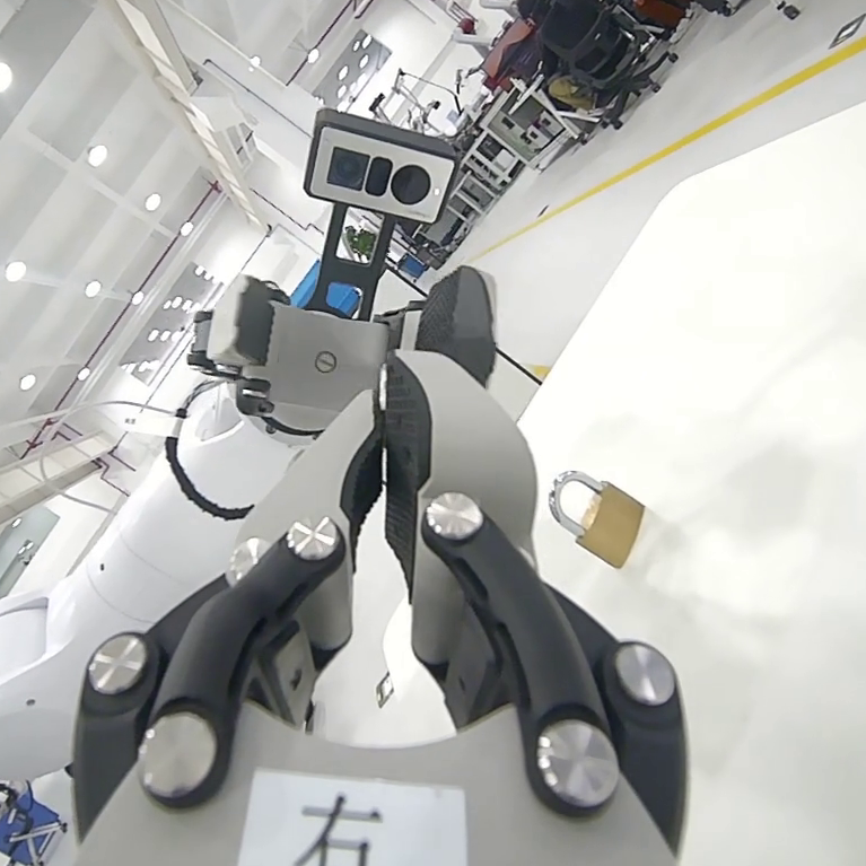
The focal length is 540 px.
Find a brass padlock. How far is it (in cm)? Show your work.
Pixel: (606, 516)
Edges: (577, 542), (612, 484)
Span in pixels = sqrt((612 - 577)^2 + (542 - 484)^2) = 68 px
True span: about 4.3 cm
Depth = focal length * true span / span in pixels = 540 * 4.3 / 68 = 34.1 cm
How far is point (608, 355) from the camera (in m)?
0.503
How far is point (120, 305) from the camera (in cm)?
596.3
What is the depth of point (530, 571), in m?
0.078
